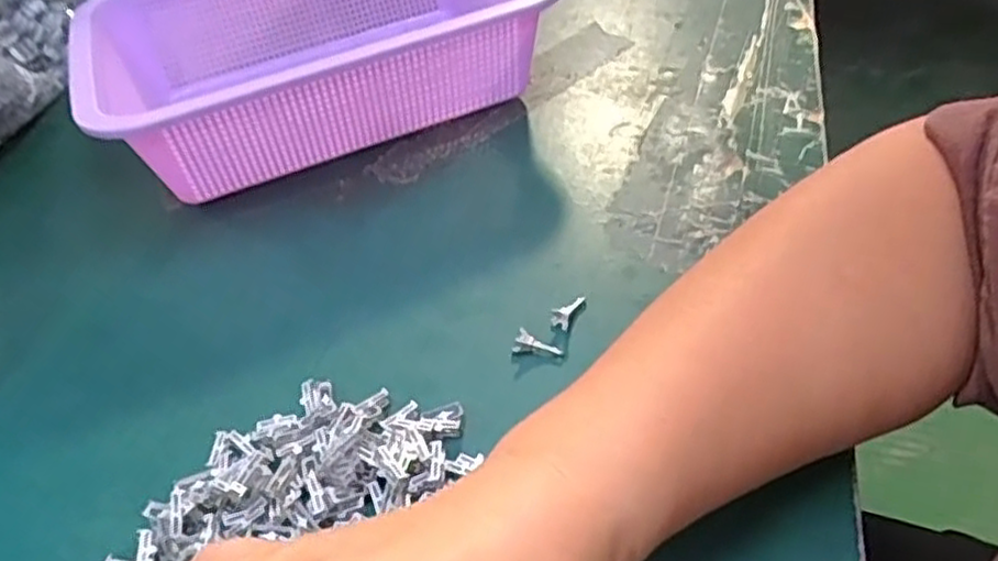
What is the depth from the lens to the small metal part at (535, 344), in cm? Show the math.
Edge pixels: (511, 349), (563, 353)
Real size across the view: about 2.2 cm
Size in the image = sqrt((563 - 511)^2 + (353 - 349)^2) = 52 px
Focal length: about 780 px
Distance = focal length * real size / size in the image = 780 * 2.2 / 52 = 33.0 cm
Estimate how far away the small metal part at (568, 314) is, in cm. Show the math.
Edge pixels: (584, 296), (560, 330)
Real size across the view: about 1.8 cm
Size in the image = sqrt((584 - 560)^2 + (330 - 296)^2) = 42 px
Distance = focal length * real size / size in the image = 780 * 1.8 / 42 = 33.4 cm
